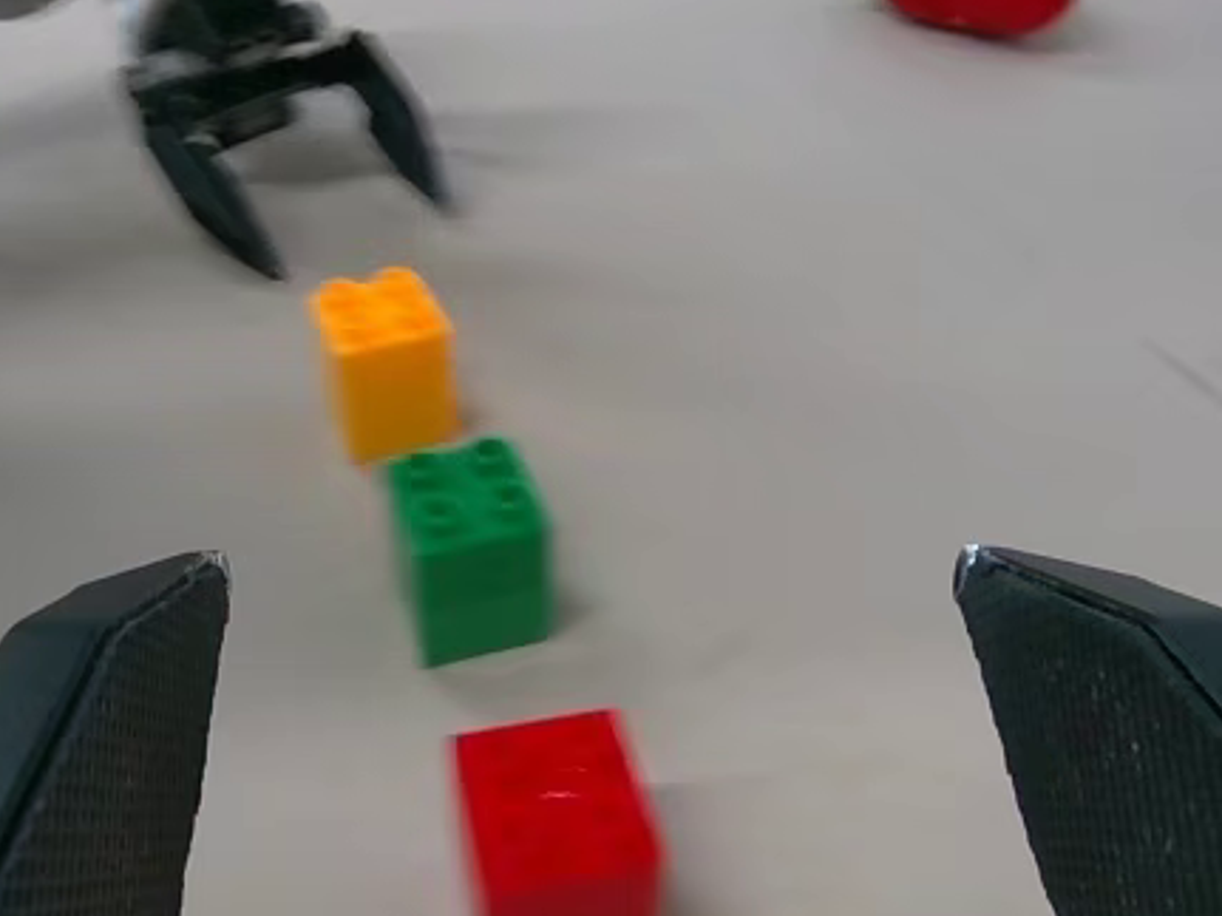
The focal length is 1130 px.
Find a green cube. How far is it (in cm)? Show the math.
Location: (474, 537)
Edges: (451, 448), (497, 647)
Size in the image = sqrt((497 - 451)**2 + (647 - 448)**2) = 204 px
Real size ~ 4.5 cm
Distance = focal length * real size / size in the image = 1130 * 4.5 / 204 = 24.9 cm
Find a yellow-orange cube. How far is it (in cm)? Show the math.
Location: (384, 330)
Edges: (327, 376), (451, 348)
Size in the image = sqrt((451 - 327)**2 + (376 - 348)**2) = 127 px
Real size ~ 3.3 cm
Distance = focal length * real size / size in the image = 1130 * 3.3 / 127 = 29.4 cm
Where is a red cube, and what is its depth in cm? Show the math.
Location: (562, 840)
Edges: (470, 864), (655, 834)
Size in the image = sqrt((655 - 470)**2 + (864 - 834)**2) = 187 px
Real size ~ 2.9 cm
Distance = focal length * real size / size in the image = 1130 * 2.9 / 187 = 17.5 cm
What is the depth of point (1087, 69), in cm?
49.5
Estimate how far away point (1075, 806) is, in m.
0.083
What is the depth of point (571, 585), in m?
0.269
